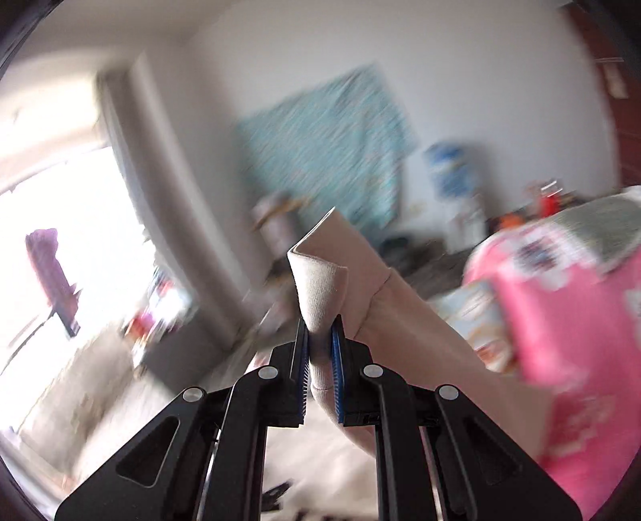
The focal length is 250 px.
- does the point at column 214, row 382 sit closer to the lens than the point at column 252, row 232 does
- yes
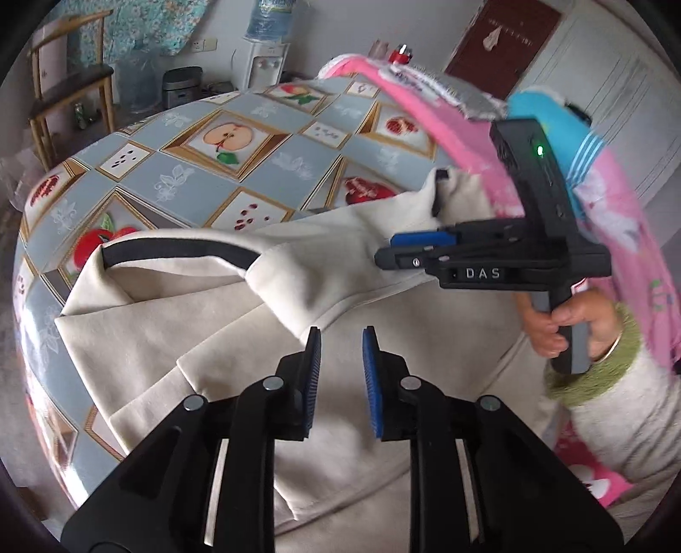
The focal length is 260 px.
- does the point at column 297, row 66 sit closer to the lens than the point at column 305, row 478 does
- no
